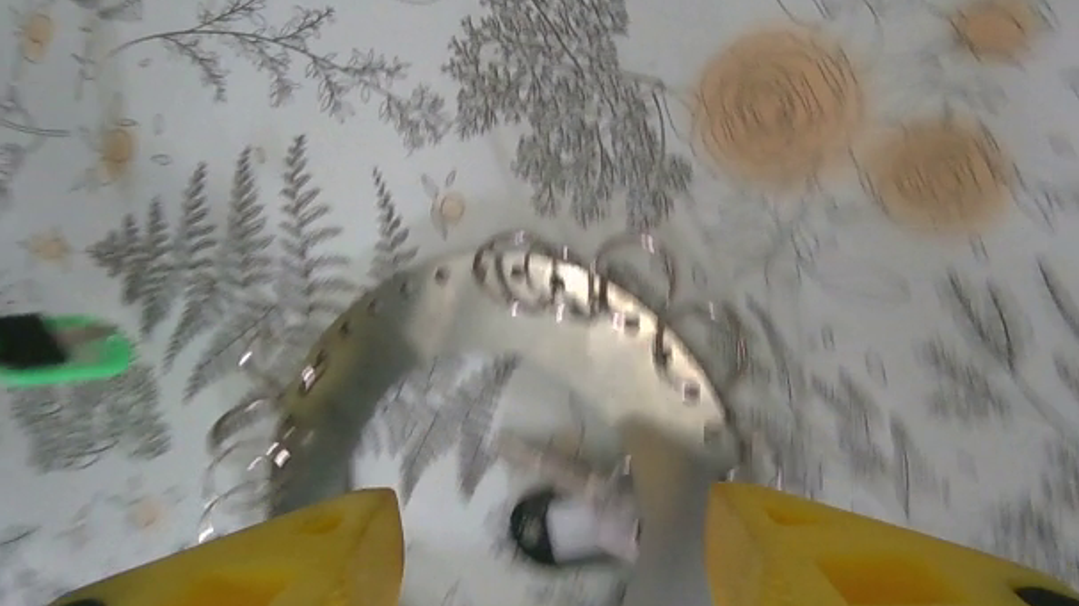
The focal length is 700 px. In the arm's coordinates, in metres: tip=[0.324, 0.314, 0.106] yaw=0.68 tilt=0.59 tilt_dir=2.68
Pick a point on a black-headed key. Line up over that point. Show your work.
Black-headed key: at (567, 526)
Where the gripper would land: (644, 422)
Offset right in the image ≈ -0.022 m
Offset up in the image ≈ -0.029 m
Image right, in the arm's axes = (cos(yaw), sin(yaw)) = (cos(0.68), sin(0.68)) = (0.778, 0.629)
Image up, in the arm's axes = (-sin(yaw), cos(yaw)) = (-0.629, 0.778)
Move = offset right × image right + offset up × image up = -0.022 × (0.778, 0.629) + (-0.029) × (-0.629, 0.778) = (0.001, -0.036) m
New position = tip + move = (0.324, 0.314) + (0.001, -0.036) = (0.325, 0.278) m
Distance to move = √(0.001² + (-0.036)²) = 0.036 m
Lined up before the move (within 0.02 m)? 0.036 ≥ 0.02, so no
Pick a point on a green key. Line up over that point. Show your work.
Green key: at (45, 345)
Where the gripper would land: (644, 422)
Offset right in the image ≈ -0.152 m
Offset up in the image ≈ 0.022 m
Image right, in the arm's axes = (cos(yaw), sin(yaw)) = (cos(0.68), sin(0.68)) = (0.778, 0.629)
Image up, in the arm's axes = (-sin(yaw), cos(yaw)) = (-0.629, 0.778)
Move = offset right × image right + offset up × image up = -0.152 × (0.778, 0.629) + 0.022 × (-0.629, 0.778) = (-0.132, -0.078) m
New position = tip + move = (0.324, 0.314) + (-0.132, -0.078) = (0.192, 0.236) m
Distance to move = √((-0.132)² + (-0.078)²) = 0.153 m
Lined up before the move (within 0.02 m)? 0.153 ≥ 0.02, so no
